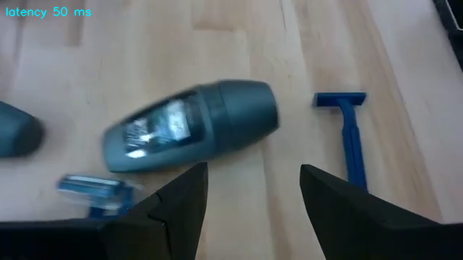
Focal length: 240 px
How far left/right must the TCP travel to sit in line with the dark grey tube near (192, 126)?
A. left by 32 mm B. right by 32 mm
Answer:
A. left by 32 mm
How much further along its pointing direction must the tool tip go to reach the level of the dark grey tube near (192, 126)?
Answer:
24 mm
